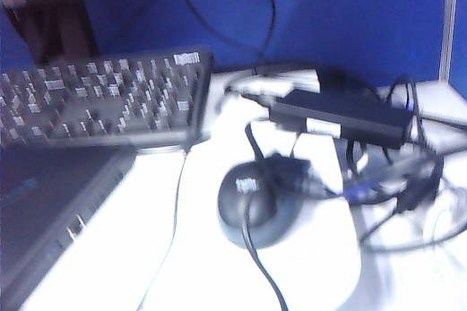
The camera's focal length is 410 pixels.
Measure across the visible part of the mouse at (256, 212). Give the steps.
Physical size ≈ 5.5 cm
Opposite edges: (221, 183), (283, 234)
Size in pixels = sqrt((283 - 221)^2 + (234 - 183)^2) = 80 px
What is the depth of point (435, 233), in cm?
27.8
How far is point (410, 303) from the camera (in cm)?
25.9
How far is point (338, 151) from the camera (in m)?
0.40
